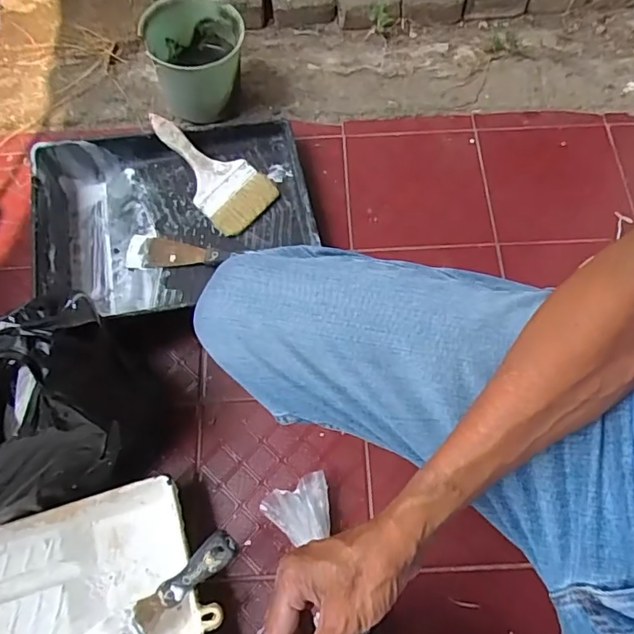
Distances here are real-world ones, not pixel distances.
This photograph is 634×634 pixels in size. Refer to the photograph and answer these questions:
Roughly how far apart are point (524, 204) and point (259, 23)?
0.541m

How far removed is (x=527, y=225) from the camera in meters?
0.726

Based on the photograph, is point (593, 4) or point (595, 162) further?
point (593, 4)

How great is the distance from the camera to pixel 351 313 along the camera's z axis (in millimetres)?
375

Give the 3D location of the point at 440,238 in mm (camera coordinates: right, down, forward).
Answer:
(173, -110, 720)

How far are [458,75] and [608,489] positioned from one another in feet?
2.363

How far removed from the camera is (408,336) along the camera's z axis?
36.6 cm

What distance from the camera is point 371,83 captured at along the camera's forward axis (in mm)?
845

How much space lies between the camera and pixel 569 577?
1.128 ft

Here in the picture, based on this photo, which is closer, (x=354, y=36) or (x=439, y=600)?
(x=439, y=600)

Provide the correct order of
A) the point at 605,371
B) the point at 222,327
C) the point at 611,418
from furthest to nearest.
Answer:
the point at 222,327, the point at 611,418, the point at 605,371

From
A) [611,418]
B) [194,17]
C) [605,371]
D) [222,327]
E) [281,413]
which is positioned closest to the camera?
[605,371]

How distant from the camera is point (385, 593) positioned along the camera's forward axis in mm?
309

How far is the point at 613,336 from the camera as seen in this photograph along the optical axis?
297mm

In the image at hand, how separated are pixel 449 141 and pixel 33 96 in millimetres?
659

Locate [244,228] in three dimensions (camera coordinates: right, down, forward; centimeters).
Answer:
(-9.9, -12.1, 70.2)

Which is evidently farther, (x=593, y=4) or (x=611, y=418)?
(x=593, y=4)

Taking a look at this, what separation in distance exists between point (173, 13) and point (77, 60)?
23.2cm

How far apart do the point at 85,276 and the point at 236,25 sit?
0.422 metres

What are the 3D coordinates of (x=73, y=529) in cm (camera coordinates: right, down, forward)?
(-26.8, 23.3, 56.5)

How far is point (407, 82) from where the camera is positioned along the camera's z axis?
842mm

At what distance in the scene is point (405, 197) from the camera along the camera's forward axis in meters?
0.753

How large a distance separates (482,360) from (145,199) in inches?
21.59
